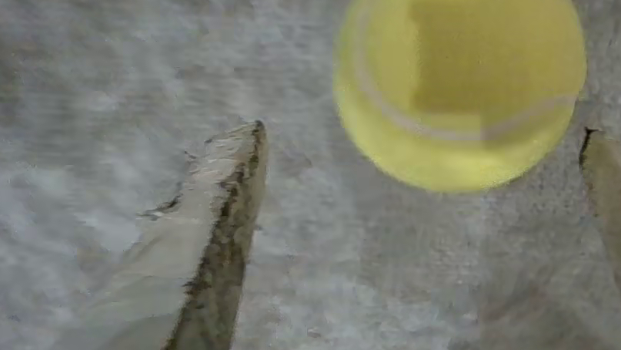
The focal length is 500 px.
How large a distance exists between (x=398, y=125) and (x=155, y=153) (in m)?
0.126

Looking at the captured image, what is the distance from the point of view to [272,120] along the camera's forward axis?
7.72 inches

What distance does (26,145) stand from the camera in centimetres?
22.3

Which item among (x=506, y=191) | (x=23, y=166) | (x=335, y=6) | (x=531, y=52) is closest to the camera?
(x=531, y=52)

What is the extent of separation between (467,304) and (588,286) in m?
0.057

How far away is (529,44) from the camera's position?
4.23 inches

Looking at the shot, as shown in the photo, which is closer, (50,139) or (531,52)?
(531,52)

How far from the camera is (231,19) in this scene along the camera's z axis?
17.7cm

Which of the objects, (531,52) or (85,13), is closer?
(531,52)

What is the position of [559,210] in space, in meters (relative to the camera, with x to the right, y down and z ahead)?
(0.105, 0.015, 0.196)

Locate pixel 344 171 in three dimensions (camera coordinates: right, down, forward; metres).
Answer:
(0.014, -0.001, 0.203)

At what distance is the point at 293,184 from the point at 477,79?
0.112 metres

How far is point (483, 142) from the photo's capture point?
0.117 meters

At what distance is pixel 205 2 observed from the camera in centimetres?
17.5

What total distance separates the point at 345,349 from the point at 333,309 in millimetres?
31

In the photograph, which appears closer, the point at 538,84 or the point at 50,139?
the point at 538,84

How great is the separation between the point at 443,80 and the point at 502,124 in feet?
0.059

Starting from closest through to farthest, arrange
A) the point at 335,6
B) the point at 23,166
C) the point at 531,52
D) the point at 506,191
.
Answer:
the point at 531,52 < the point at 335,6 < the point at 506,191 < the point at 23,166

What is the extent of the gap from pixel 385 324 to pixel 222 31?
0.526 feet

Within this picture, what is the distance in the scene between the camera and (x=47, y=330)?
0.294 m

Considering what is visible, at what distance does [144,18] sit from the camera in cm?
18.3

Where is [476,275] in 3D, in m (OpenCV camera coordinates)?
(0.078, 0.047, 0.223)

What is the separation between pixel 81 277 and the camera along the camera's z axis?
26.5 centimetres
